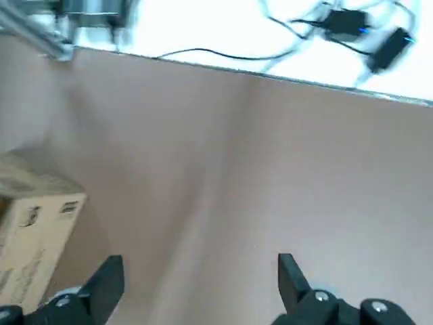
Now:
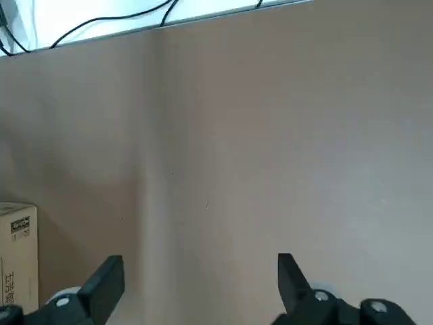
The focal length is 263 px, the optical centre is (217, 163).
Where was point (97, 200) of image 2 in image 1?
[143, 208]
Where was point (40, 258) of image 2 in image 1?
[67, 243]
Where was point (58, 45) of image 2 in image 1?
[161, 59]
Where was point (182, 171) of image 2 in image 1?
[232, 208]
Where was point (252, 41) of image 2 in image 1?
[336, 115]
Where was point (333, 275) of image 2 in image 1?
out of view
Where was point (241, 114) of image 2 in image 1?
[305, 175]
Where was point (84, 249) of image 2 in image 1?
[113, 249]
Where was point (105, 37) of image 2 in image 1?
[205, 67]
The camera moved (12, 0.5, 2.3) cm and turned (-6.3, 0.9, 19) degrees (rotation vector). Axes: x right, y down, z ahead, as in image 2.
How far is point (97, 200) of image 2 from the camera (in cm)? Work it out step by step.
Match in image 1: (143, 208)
Lens distortion: small
Corrected for the turn = (143, 208) rotated by (6.3, -0.9, -19) degrees = (154, 201)
Shift in x = 154 - 97 = 57 px
Pixels from centre = 154 - 217 = -63 px
Depth = (focal length * move right - pixels from centre * move ahead) / shift = (263 * 12 - (-63) * 2.3) / 57 = (3156 - (-144.9)) / 57 = 3300.9 / 57 = 57.9 cm
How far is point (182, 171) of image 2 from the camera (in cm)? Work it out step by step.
Match in image 1: (232, 208)
Lens distortion: small
Corrected for the turn = (232, 208) rotated by (6.3, -0.9, -19) degrees = (237, 173)
Shift in x = 237 - 182 = 55 px
Pixels from centre = 237 - 217 = 20 px
Depth = (focal length * move right - pixels from centre * move ahead) / shift = (263 * 12 - 20 * 2.3) / 55 = (3156 - 46) / 55 = 3110 / 55 = 56.5 cm
